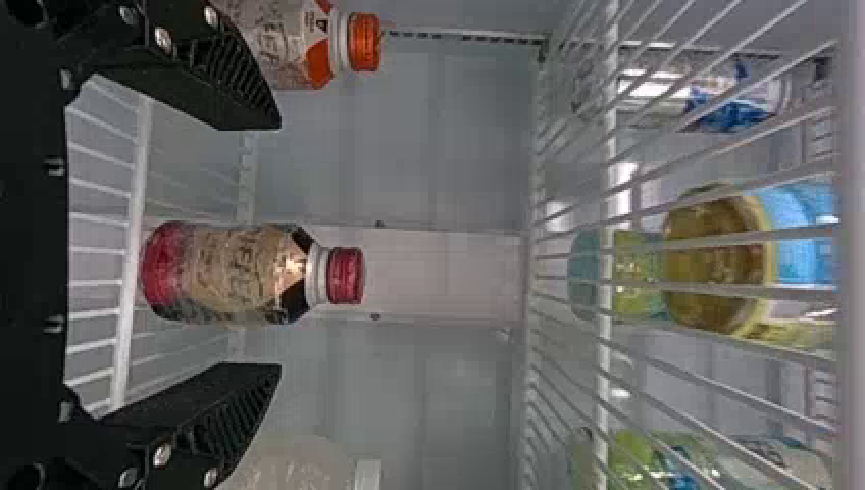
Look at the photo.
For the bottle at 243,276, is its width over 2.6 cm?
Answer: yes
